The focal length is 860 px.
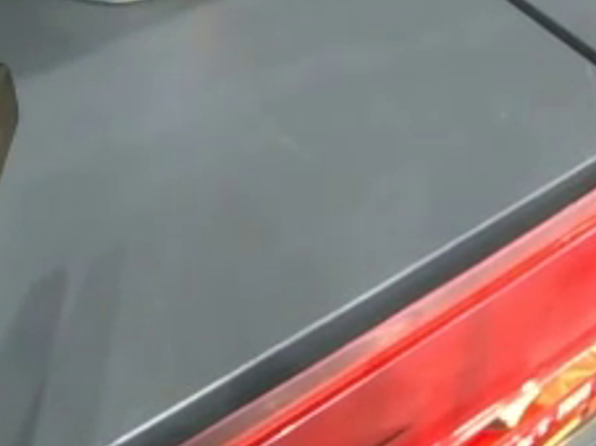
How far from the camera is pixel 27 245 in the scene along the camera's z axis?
214 mm

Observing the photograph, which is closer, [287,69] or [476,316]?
[476,316]

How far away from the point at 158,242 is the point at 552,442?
0.42m

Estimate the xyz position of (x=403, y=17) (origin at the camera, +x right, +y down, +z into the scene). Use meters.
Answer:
(0.033, -0.065, 0.268)

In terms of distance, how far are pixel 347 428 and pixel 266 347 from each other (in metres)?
0.03

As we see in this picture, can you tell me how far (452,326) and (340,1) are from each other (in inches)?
4.62

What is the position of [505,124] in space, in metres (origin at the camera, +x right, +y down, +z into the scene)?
(0.058, -0.028, 0.242)

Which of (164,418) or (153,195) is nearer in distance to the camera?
(164,418)

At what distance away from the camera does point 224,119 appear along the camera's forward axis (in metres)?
0.24

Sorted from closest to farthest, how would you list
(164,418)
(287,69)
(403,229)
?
(164,418) → (403,229) → (287,69)

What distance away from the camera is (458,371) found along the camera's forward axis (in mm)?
213

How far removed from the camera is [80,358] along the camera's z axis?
0.20 meters

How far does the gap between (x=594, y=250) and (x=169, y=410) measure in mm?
117

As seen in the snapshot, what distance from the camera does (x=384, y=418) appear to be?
0.20 m

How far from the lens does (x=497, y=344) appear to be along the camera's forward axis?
8.55 inches

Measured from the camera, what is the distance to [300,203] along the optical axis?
0.22 metres

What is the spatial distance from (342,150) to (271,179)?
2.2 cm

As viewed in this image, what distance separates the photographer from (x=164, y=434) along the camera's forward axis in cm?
18.5

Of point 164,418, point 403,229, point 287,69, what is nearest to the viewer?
point 164,418

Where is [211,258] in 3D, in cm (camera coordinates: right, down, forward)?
(-2.1, 0.8, 21.2)

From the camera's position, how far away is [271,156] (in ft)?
0.76

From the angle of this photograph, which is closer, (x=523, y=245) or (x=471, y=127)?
(x=523, y=245)

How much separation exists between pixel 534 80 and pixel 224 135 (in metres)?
0.09
